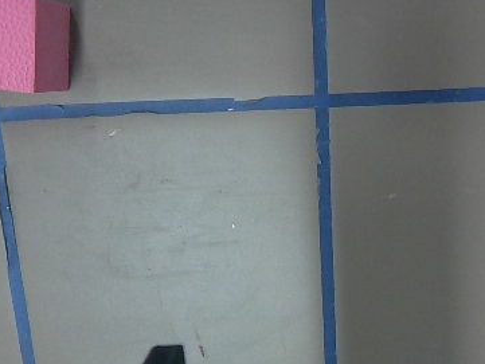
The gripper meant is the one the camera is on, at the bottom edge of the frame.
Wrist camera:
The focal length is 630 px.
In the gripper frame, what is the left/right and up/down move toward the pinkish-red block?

left by 22.0 cm, up by 8.8 cm

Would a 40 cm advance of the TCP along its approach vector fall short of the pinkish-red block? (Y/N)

N

